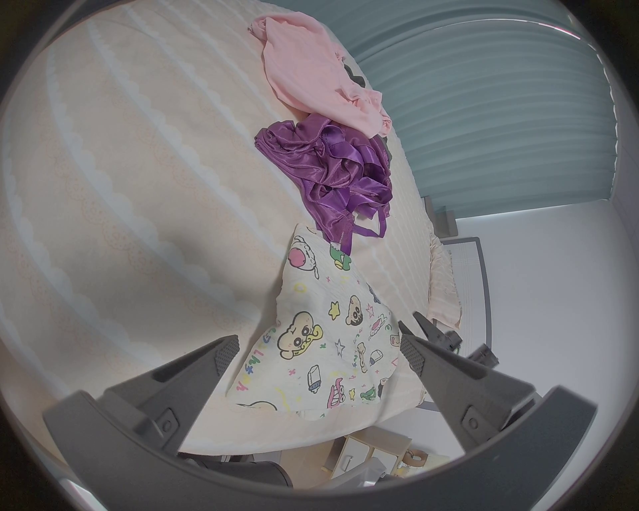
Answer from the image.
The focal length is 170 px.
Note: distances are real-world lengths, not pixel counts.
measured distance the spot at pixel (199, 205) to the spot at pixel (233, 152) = 2.9 inches
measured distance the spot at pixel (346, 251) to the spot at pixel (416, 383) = 39.0 inches
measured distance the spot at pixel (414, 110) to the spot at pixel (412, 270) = 46.8 inches
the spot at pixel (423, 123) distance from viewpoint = 38.2 inches
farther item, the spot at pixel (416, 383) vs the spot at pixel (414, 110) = the spot at pixel (414, 110)
